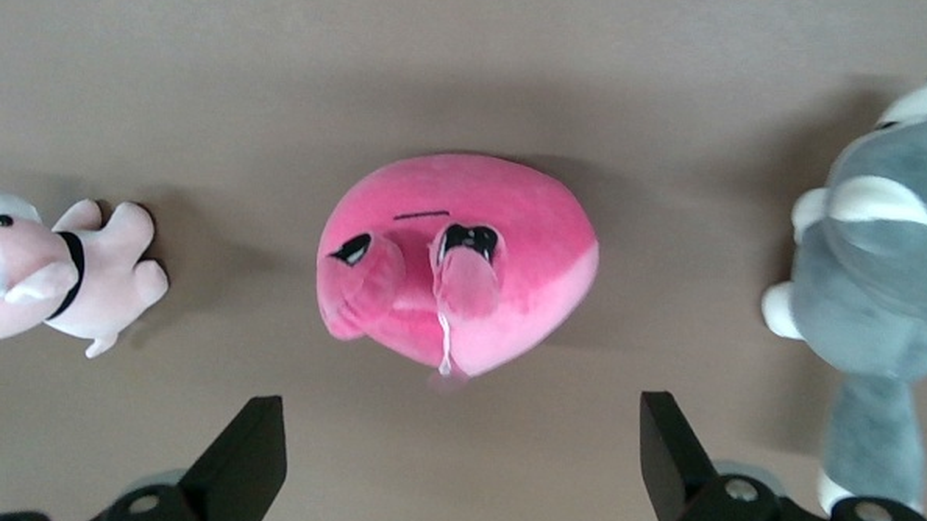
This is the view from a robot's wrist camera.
Laterally, the pink toy near (456,259) lies away from the gripper tips by eleven millimetres left.
Counting only the direction the gripper points, the pink toy near (456,259) is ahead of the jaw tips by one hundred thirty-five millimetres.
In the wrist view, the vertical jog that puts the tool tip in line with the pink toy near (456,259) is eight millimetres up.
